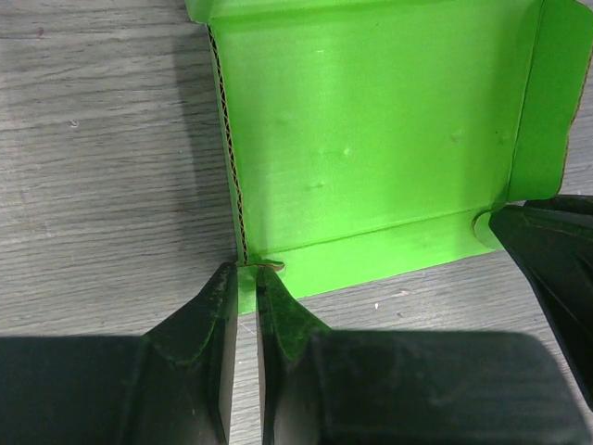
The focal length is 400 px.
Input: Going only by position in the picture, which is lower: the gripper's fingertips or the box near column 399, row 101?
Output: the gripper's fingertips
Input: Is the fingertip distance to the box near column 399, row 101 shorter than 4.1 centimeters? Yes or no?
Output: no
